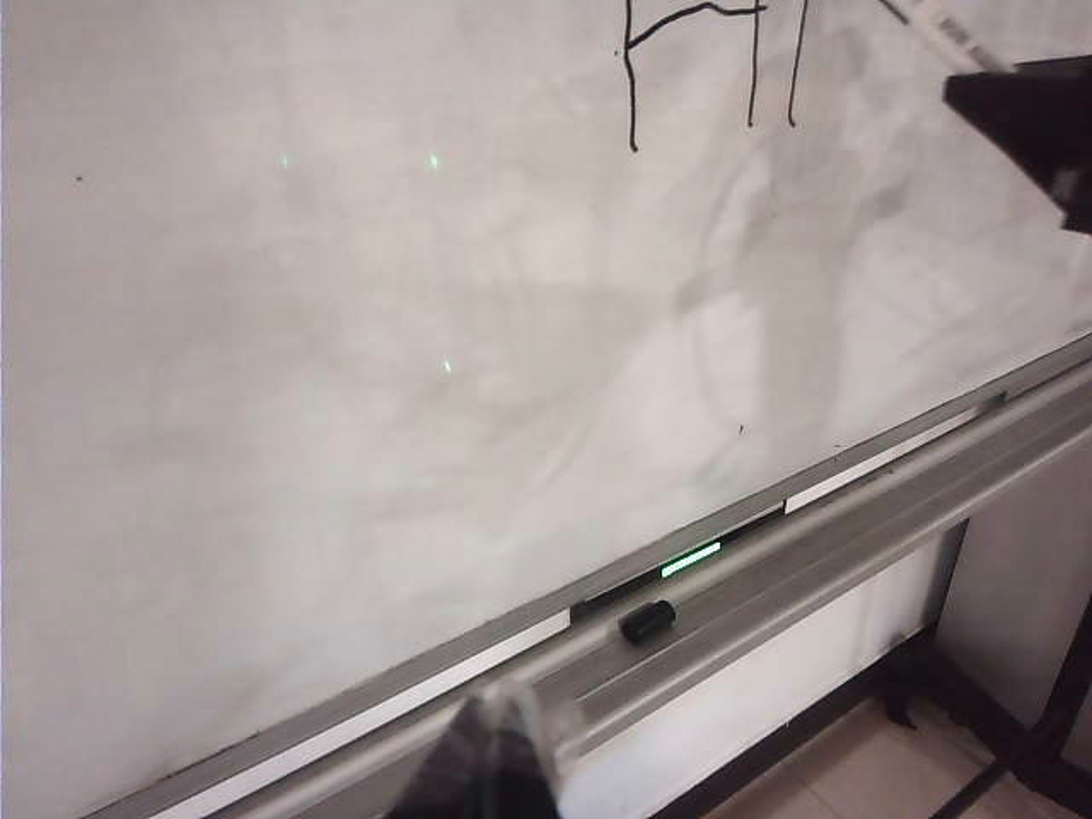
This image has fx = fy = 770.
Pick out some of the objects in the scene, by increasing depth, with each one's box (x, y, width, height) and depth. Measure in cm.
1. whiteboard: [3, 0, 1089, 819], 30.5 cm
2. black marker cap: [619, 601, 57, 44], 46.9 cm

